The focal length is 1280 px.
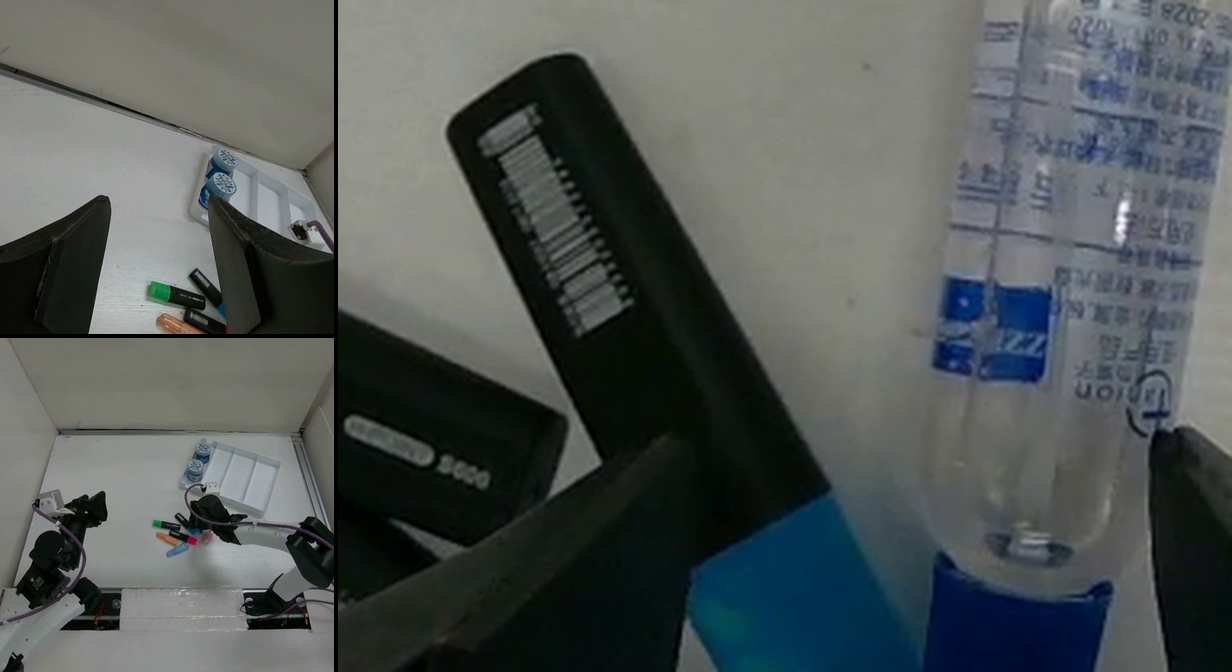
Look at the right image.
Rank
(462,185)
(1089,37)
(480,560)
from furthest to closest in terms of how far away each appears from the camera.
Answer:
(462,185)
(1089,37)
(480,560)

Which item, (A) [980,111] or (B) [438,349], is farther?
(B) [438,349]

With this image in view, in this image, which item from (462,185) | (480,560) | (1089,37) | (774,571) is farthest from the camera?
(462,185)

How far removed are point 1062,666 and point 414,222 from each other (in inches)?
4.57

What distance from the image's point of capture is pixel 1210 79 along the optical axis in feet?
0.496

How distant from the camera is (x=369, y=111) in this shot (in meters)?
0.201

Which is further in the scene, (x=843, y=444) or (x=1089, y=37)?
(x=843, y=444)

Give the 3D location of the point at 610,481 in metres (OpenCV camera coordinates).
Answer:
(-0.017, 0.014, 0.131)

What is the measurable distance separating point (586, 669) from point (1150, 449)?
0.076 m

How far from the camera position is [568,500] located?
0.125 meters

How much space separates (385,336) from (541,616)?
105 millimetres

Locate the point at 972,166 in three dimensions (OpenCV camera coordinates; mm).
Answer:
(24, -21, 157)

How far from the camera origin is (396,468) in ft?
0.623

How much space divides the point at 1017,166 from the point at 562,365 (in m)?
0.069

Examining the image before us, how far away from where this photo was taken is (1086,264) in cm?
14.9

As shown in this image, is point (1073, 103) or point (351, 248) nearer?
point (1073, 103)

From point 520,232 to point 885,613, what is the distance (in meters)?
0.072

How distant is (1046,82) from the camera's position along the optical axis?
5.91 inches

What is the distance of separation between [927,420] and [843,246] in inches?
1.09

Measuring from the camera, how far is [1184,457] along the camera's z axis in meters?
0.128

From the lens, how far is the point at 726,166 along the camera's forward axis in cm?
18.3

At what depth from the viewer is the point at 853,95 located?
17.7 centimetres

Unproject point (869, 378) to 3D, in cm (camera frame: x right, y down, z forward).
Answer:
(1.2, 0.6, 17.9)
